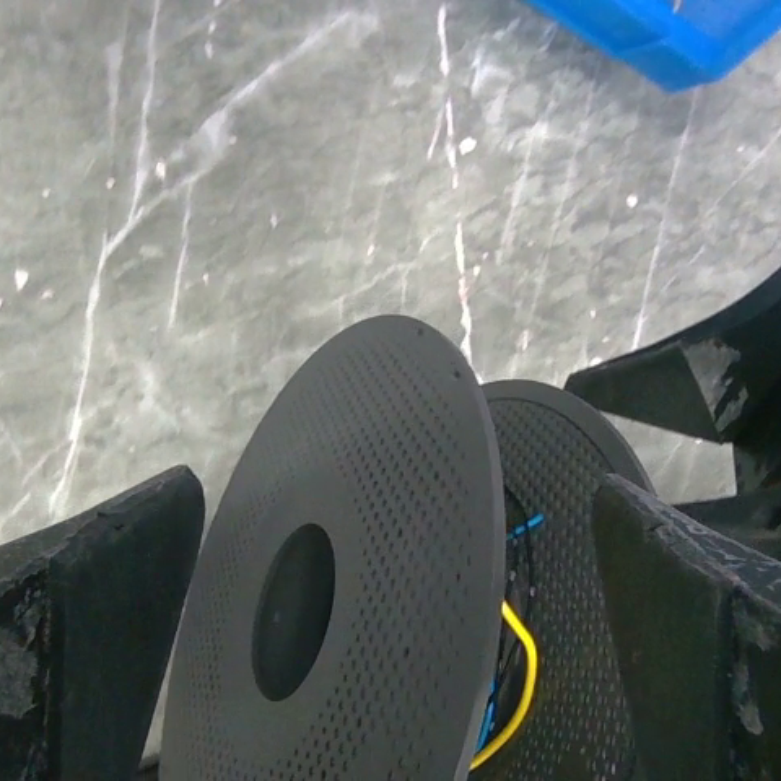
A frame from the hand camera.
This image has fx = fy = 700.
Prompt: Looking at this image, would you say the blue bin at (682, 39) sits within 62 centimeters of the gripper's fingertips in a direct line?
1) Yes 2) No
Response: 1

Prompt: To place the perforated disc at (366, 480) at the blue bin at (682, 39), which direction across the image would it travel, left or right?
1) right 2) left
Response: 1

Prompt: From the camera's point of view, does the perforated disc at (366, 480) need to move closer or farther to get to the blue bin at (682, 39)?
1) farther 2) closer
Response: 1

